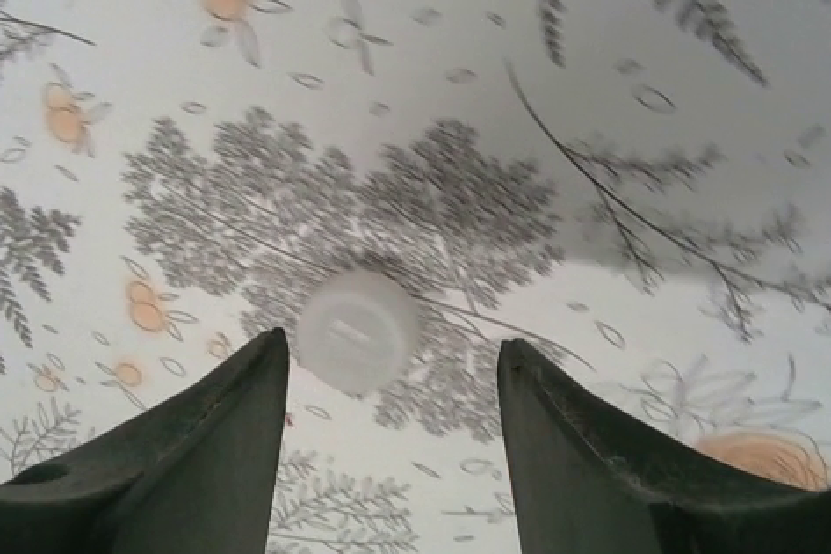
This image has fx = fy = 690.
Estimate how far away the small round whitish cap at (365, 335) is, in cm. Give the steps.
Real span ≈ 3.2 cm
Opposite edges: (310, 302), (408, 360)
Span in the image = √((408 - 310)² + (360 - 302)²) = 114 px
Distance from the camera = focal length × real span / span in the image = 690 × 3.2 / 114 = 19.4 cm
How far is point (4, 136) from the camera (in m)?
0.20
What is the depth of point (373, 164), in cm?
17.5
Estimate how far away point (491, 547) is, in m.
0.21
